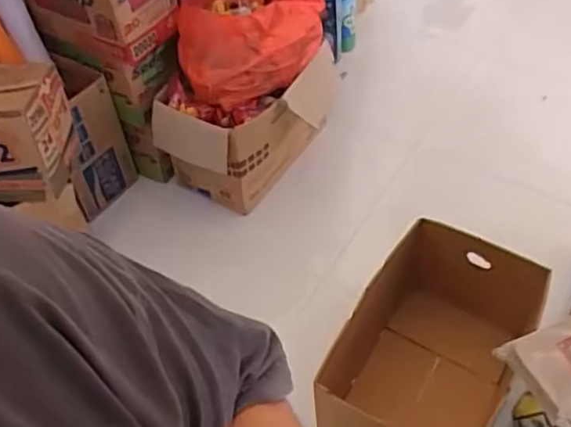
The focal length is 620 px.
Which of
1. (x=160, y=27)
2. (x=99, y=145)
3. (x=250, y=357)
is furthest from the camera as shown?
(x=99, y=145)

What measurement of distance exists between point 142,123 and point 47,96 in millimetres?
378

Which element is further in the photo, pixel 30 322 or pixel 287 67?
pixel 287 67

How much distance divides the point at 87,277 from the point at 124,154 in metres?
1.75

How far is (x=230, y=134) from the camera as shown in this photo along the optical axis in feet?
5.44

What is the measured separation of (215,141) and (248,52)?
0.835 ft

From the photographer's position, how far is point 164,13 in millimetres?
1617

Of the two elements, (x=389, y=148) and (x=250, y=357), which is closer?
(x=250, y=357)

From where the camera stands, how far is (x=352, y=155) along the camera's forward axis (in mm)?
1984

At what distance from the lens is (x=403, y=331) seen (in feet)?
5.04

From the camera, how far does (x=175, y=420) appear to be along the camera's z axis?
0.941 feet

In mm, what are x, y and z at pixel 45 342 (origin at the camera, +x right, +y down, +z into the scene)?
(-84, 45, 221)

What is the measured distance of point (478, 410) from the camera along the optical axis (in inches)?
56.20

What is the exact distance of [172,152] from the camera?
176.6cm

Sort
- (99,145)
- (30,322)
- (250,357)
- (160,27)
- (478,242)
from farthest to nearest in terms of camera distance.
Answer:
(99,145)
(160,27)
(478,242)
(250,357)
(30,322)

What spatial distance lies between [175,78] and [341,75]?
542 millimetres

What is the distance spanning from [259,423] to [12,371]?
0.644ft

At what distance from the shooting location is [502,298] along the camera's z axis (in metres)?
1.42

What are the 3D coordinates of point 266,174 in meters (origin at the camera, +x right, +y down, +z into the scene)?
(-0.054, -0.114, 1.817)

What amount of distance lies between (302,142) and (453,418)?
33.63 inches

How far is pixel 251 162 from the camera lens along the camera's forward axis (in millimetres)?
1726

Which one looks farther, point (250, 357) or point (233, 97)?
point (233, 97)

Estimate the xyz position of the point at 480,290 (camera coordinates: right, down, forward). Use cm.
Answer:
(45.9, 18.1, 143.9)
